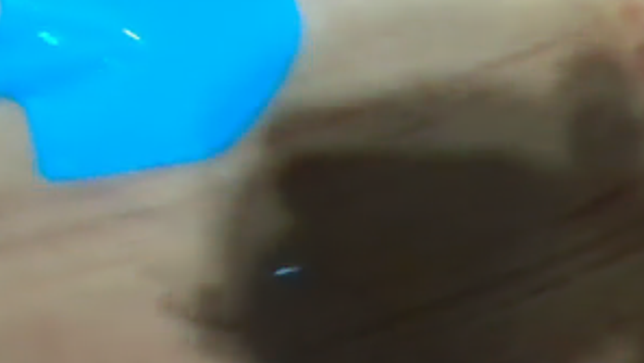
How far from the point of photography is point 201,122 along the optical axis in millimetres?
392

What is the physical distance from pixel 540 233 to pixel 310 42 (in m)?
0.130

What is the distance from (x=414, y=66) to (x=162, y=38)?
4.11 inches

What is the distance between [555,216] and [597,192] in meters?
0.020

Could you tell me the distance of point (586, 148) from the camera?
427 millimetres

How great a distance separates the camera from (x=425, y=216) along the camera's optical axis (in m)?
0.427

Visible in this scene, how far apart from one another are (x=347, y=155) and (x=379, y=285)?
0.060 metres

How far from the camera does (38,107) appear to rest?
0.393 m

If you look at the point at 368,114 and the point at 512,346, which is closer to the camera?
the point at 368,114

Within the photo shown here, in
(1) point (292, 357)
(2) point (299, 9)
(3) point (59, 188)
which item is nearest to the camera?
(2) point (299, 9)

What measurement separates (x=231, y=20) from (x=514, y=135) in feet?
0.426

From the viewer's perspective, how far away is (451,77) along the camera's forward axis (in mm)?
415

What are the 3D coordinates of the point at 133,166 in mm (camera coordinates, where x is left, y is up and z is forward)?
(77, 6, 396)

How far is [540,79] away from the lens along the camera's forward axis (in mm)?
419

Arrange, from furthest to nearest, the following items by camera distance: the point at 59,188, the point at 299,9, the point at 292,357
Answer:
the point at 292,357 > the point at 59,188 > the point at 299,9

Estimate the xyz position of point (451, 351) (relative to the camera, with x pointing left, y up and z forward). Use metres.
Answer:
(-0.057, -0.076, 0.442)

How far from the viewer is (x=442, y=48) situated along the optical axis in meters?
0.413

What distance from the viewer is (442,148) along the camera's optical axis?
16.59 inches

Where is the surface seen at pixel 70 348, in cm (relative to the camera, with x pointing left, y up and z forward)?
(11.1, -7.4, 42.6)

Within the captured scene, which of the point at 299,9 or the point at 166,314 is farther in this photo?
the point at 166,314

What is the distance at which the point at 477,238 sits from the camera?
1.415 ft

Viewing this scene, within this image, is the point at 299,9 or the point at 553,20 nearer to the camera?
the point at 299,9

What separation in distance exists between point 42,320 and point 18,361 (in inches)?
0.89
